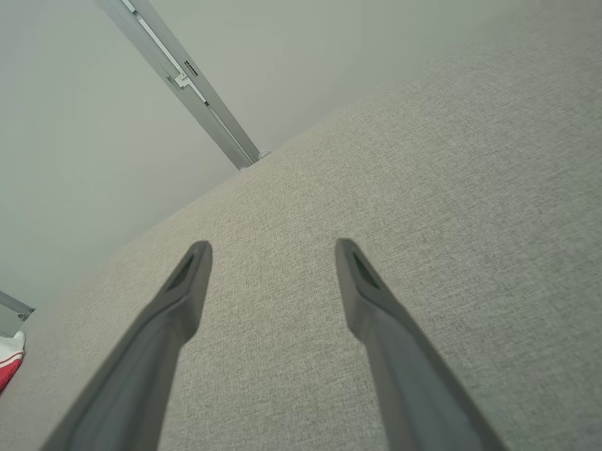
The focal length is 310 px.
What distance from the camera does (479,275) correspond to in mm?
180

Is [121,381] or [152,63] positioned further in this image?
[152,63]

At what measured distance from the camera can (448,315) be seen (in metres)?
0.174

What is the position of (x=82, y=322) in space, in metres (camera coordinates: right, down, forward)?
(-0.289, 0.129, 0.374)

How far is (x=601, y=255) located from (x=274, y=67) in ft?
2.081

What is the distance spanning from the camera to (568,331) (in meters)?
0.148

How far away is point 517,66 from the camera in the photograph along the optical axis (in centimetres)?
28.0

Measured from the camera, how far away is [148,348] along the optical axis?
0.065m

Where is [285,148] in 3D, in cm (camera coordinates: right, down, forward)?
(-2.2, -10.5, 42.1)

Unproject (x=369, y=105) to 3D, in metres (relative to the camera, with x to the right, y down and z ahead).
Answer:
(0.079, -0.140, 0.372)

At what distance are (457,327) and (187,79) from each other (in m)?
0.673

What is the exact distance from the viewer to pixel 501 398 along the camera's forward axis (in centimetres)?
14.4

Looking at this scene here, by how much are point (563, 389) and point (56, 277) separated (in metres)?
1.221

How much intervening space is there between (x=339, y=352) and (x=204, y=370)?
0.107m

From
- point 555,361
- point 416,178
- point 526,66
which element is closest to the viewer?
point 555,361

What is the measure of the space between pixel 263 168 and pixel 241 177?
0.121 ft

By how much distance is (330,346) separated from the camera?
192 millimetres

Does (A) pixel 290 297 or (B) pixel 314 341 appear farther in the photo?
(A) pixel 290 297

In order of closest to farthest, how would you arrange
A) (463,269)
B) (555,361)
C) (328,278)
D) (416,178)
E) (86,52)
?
(555,361) → (463,269) → (328,278) → (416,178) → (86,52)

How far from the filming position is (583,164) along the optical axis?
7.56 inches

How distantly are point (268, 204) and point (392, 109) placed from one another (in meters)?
0.162

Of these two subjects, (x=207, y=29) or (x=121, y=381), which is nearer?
(x=121, y=381)

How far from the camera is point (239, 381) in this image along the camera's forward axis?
0.205 metres
